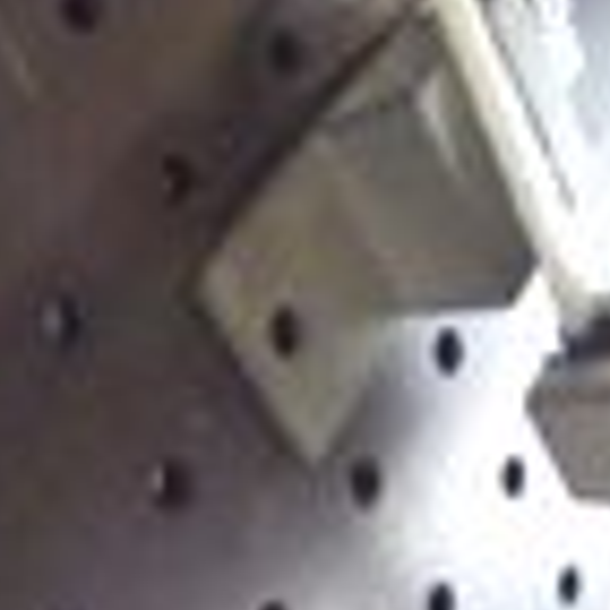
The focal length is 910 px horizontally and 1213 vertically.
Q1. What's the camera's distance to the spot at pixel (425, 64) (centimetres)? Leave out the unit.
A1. 14.2

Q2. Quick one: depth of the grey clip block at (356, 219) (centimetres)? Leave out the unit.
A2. 14.6

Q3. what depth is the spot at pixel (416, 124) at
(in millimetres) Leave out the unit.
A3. 125

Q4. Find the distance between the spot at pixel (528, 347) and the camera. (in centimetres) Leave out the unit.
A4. 17.1

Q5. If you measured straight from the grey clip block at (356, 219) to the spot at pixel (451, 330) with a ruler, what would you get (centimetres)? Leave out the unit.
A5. 3.0

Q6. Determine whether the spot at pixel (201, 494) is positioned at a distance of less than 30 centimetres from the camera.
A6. yes

